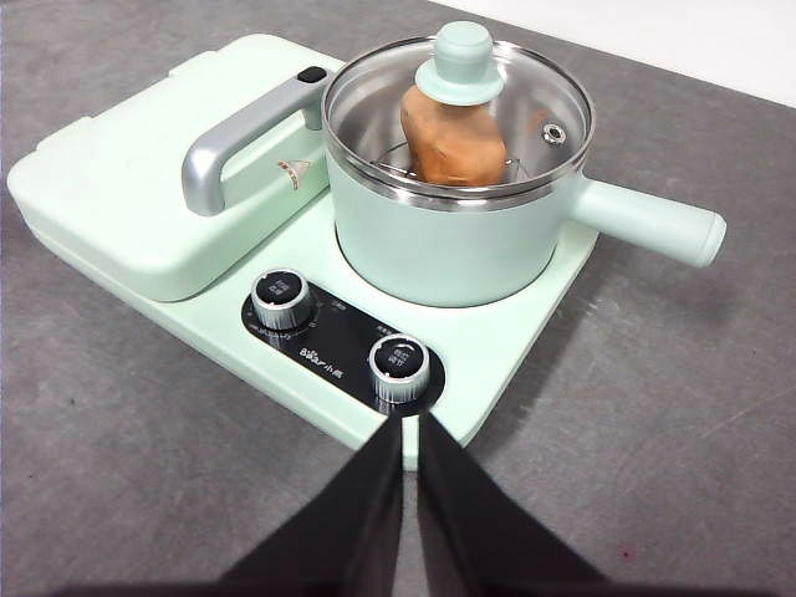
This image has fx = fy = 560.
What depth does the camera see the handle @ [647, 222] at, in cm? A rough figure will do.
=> 32 centimeters
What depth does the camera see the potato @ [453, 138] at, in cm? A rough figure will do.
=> 33 centimeters
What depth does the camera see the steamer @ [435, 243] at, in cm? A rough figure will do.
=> 31 centimeters
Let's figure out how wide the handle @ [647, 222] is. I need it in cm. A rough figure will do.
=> 3 centimeters
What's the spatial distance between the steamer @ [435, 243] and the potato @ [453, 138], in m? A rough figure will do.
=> 0.07 meters
